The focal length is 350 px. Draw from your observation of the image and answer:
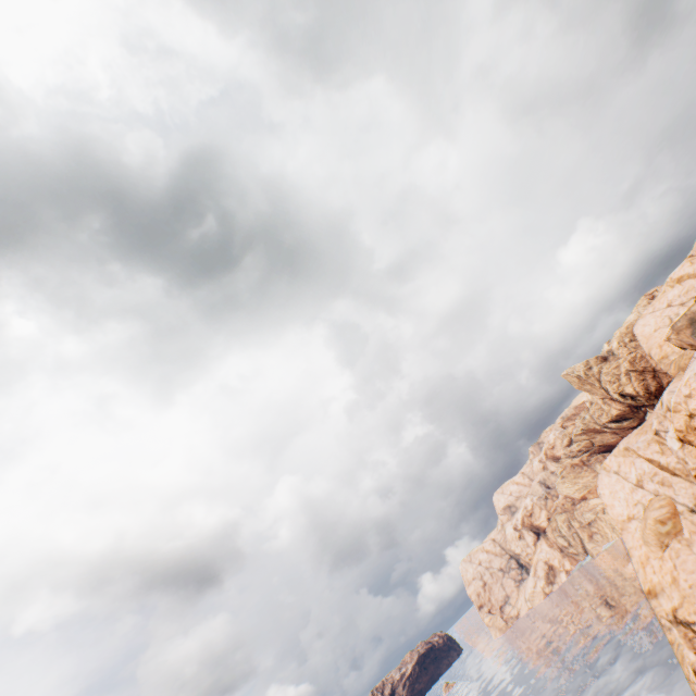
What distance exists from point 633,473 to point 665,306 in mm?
21453

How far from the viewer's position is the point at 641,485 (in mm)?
40625

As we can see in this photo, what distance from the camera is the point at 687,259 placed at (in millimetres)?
42781

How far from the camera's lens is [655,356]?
40.9m

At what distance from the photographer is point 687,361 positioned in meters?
34.0

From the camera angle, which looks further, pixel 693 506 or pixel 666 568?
pixel 666 568

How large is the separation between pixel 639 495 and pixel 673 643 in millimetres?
13799

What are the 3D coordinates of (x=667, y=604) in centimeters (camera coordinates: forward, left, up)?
(3747, -3437, -2757)

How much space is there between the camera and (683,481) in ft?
116

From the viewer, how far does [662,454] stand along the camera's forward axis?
36.3 meters

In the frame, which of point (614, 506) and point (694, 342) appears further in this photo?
point (614, 506)

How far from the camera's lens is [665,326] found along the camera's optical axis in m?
42.7

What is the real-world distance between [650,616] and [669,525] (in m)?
35.5

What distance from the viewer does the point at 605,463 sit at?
46.0 meters

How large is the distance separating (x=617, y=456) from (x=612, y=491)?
4486 mm

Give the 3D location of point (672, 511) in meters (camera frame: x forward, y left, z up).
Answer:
(37.16, -34.66, -17.48)

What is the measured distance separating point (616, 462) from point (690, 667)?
19348 millimetres

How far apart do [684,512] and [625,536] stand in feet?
28.2

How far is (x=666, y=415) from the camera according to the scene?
35094 millimetres

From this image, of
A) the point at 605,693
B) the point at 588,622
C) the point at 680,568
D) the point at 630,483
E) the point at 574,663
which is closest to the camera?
the point at 680,568

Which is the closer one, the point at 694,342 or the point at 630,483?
the point at 694,342

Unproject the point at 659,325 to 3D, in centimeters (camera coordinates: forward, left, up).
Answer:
(4347, -3892, 278)

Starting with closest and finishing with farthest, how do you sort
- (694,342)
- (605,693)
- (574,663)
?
1. (694,342)
2. (605,693)
3. (574,663)
